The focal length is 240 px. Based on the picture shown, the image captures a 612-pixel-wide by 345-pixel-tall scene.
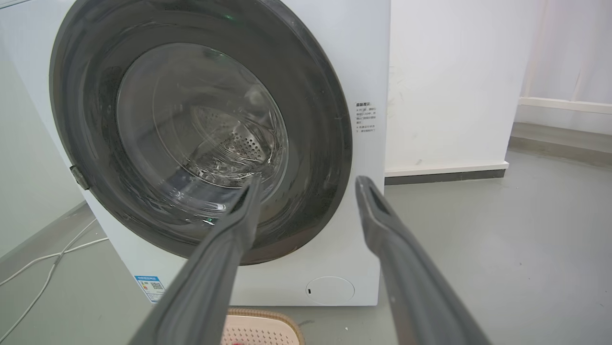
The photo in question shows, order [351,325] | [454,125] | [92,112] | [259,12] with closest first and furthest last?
[259,12] → [92,112] → [351,325] → [454,125]

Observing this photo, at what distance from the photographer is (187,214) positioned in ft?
1.559

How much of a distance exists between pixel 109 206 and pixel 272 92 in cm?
38.3

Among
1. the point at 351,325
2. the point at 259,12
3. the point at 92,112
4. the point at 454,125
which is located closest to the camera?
the point at 259,12

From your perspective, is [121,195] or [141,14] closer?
[141,14]

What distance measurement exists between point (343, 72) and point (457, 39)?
0.596 m

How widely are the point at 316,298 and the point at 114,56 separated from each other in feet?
2.021

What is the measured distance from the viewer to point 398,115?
2.678ft

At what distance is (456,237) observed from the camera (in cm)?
70.7

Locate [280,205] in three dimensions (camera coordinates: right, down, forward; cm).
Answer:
(-4.7, 5.8, 41.9)

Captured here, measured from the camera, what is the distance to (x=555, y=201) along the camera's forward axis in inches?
30.40

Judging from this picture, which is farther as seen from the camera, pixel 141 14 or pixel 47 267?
pixel 47 267

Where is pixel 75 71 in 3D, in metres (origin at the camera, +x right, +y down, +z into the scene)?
(-0.338, -0.149, 0.327)

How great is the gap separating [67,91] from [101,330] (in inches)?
25.95

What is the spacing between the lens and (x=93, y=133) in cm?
37.7

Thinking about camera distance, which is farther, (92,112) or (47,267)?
(47,267)

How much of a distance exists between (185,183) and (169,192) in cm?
3.3

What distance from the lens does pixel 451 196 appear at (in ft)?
2.831

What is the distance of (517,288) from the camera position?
549mm

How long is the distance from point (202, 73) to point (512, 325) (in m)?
0.779

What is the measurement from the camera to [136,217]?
45.7cm

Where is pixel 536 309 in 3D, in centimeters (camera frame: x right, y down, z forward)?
(51.1, 30.6, 50.0)

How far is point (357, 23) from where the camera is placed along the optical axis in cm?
29.4
